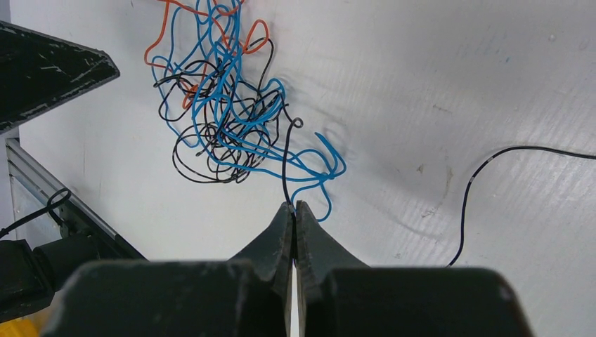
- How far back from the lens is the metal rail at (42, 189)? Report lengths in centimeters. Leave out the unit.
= 49.6
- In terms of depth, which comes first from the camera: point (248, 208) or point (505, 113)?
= point (505, 113)
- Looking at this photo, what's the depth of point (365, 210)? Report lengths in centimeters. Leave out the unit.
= 20.5
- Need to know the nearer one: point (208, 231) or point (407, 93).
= point (407, 93)
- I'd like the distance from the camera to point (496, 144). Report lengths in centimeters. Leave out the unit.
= 16.0
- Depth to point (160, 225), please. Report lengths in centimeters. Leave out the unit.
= 33.1
